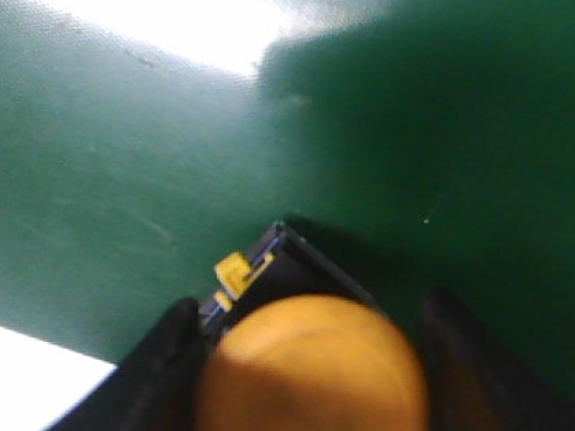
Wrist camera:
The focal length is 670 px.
Q: Which of these is closer to the viewer: the surface at (427, 126) or the surface at (70, 398)?
A: The surface at (427, 126)
Q: From the camera, how far is the surface at (487, 146)? Use millimetres.
A: Around 167 millimetres
Q: Say the depth of the surface at (276, 225). Use millimetres.
A: Around 146 millimetres
Q: Is the surface at (294, 146) less than 100 millimetres out from the lens?
A: No
Q: Guess how far the surface at (114, 153) is from the lens. Use millimetres.
A: Around 174 millimetres
Q: What is the depth value of the surface at (345, 266)? Use millimetres.
A: Around 175 millimetres
Q: how far is the surface at (276, 225) from the surface at (70, 398) in real life
Use millimetres.
A: Around 160 millimetres
